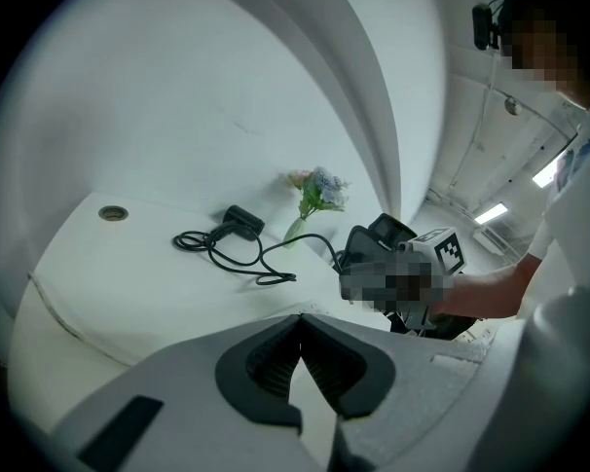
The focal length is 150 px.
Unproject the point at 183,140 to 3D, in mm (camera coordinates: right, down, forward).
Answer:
(-283, -241, 285)

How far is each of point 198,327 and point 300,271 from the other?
13.55 inches

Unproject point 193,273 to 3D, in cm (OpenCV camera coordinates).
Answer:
(-18.1, 6.7, 22.9)

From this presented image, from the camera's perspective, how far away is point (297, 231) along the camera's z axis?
1.781ft

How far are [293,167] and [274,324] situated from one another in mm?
565

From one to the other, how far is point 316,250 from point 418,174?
5.475 feet

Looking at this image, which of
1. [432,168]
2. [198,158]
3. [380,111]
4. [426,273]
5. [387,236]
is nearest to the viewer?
[426,273]

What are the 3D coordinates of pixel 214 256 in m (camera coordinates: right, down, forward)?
(-0.177, 0.044, 0.301)

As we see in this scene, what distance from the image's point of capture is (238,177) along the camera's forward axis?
0.44m

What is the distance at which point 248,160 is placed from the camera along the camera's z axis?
0.43 meters

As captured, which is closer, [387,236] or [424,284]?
[424,284]

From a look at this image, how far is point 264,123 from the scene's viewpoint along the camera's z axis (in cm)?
38.3

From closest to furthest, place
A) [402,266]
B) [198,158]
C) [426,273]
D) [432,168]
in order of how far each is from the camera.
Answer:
[426,273]
[402,266]
[198,158]
[432,168]

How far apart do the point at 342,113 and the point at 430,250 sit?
0.66 metres

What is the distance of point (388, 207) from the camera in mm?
1809

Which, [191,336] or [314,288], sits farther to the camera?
[314,288]

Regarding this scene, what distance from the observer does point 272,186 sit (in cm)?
54.1

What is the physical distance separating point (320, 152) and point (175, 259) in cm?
63.3

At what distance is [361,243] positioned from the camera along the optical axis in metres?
1.00

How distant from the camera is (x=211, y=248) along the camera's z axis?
0.31 m

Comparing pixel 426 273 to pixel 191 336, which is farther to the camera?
pixel 426 273

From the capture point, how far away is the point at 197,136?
0.985ft

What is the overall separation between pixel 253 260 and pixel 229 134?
1.170 ft
